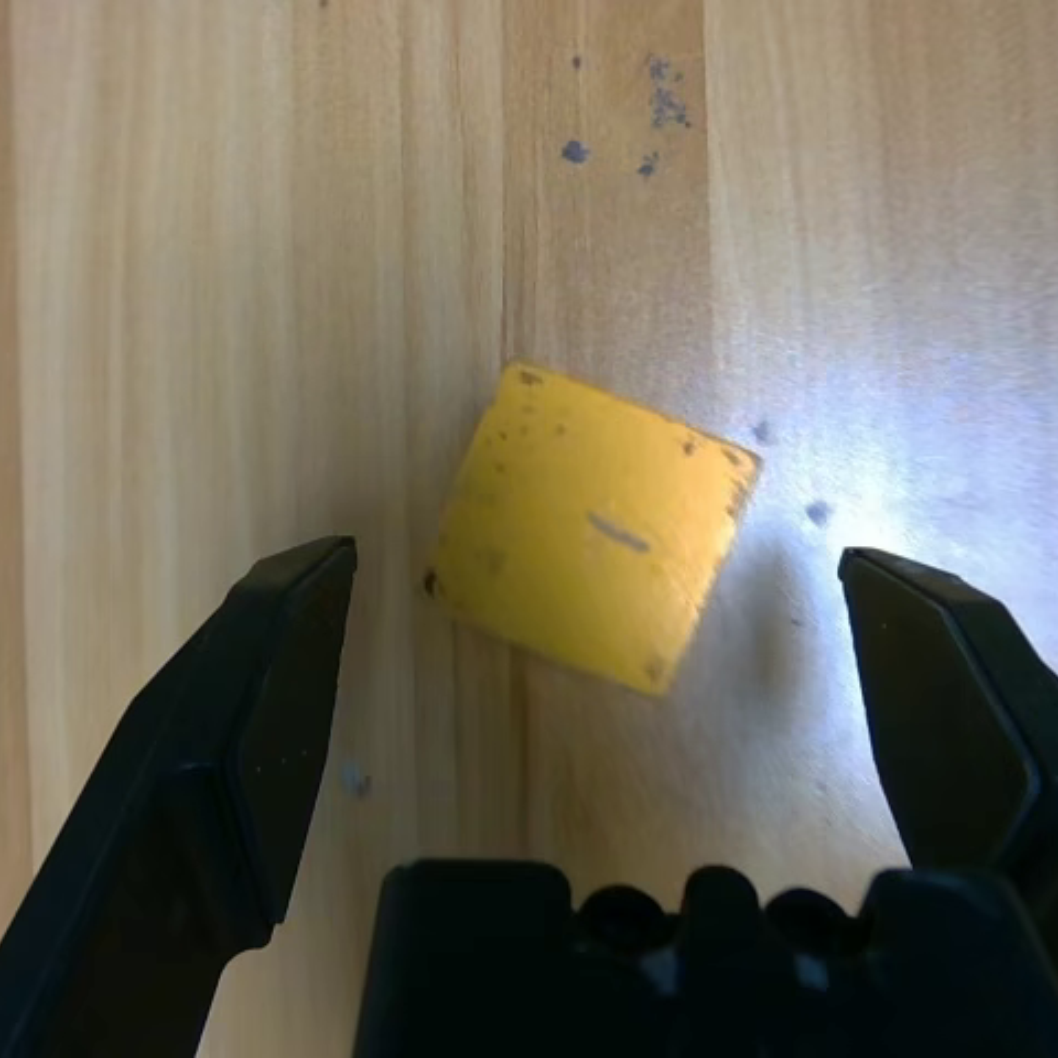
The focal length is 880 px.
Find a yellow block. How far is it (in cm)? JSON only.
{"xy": [591, 516], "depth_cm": 12.4}
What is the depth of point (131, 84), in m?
0.176
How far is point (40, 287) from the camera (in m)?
0.178
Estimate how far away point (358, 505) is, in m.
0.169
